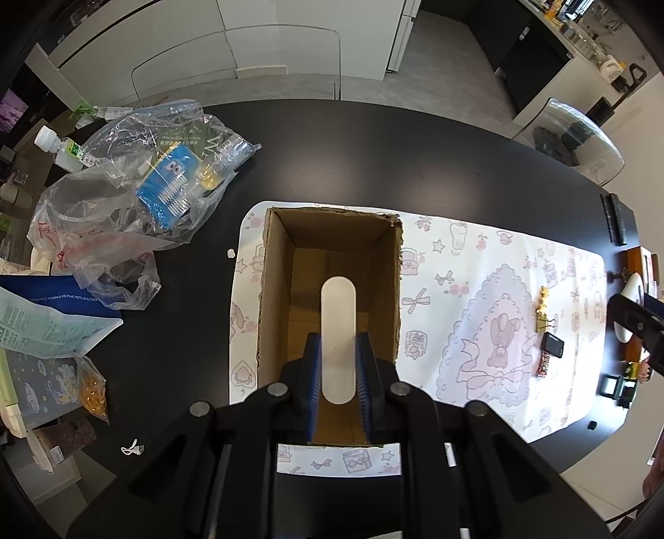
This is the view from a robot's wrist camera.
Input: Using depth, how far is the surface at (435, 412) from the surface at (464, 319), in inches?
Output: approximately 12.1 in
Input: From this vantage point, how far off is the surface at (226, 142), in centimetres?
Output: approximately 30.2 cm
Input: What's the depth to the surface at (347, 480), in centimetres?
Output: approximately 29.4 cm
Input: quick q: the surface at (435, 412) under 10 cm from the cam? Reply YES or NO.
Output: YES
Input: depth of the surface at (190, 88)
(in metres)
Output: approximately 1.184 m
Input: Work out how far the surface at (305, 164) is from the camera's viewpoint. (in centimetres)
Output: approximately 34.6 cm
